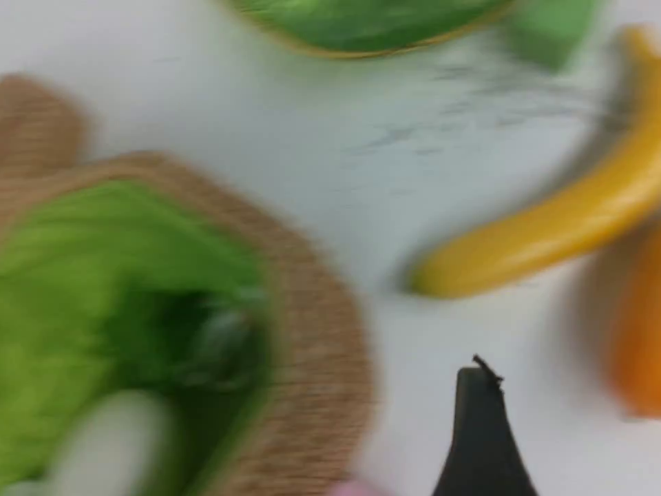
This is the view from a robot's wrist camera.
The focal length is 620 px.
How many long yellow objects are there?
There is one long yellow object.
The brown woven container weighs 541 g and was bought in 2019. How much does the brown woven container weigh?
541 g
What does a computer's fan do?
It moves air to keep the computer's parts cool.
Give the depth of the surface at x=567, y=432 relative to the camera. Reply in plain English.
The photo places the surface at x=567, y=432 at a depth of 302 mm.
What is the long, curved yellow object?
Banana
distance from camera to the surface at x=508, y=404? Reply in plain English.
Seen from the camera, the surface at x=508, y=404 lies at a depth of 95 mm.
Work out how far the plate at x=359, y=27 is from the camera's viewpoint. Reply in plain English.
The z-distance from the camera to the plate at x=359, y=27 is 358 mm.
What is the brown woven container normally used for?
Holding or carrying things
